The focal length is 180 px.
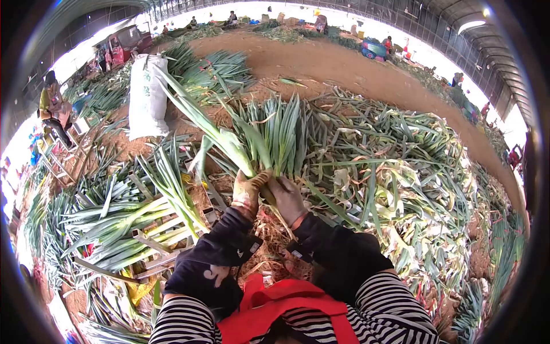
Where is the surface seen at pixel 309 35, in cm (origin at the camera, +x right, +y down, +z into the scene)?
(114.3, -392.3, 385.5)

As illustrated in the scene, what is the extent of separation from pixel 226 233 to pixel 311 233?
179 mm

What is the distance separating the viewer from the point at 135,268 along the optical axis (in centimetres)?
63.7

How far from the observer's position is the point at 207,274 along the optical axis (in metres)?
0.283

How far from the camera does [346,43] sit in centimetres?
357.1

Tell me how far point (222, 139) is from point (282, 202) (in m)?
0.197

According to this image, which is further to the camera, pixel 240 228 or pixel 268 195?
pixel 268 195

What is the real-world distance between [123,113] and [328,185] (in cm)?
255.8

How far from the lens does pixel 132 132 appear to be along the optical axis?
121.4 cm

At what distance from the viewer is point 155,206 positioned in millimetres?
688

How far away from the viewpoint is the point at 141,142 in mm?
1253

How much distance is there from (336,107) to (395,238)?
4.237 ft

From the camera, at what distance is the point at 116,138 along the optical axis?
1262 mm

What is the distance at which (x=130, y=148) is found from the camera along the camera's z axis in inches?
47.67

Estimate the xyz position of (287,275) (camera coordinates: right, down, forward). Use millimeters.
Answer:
(79, 471, 695)

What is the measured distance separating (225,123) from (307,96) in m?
0.873

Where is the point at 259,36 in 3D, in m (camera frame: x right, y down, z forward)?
(-0.287, -3.622, 3.681)

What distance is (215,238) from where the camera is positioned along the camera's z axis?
321 millimetres

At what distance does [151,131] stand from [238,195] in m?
1.339
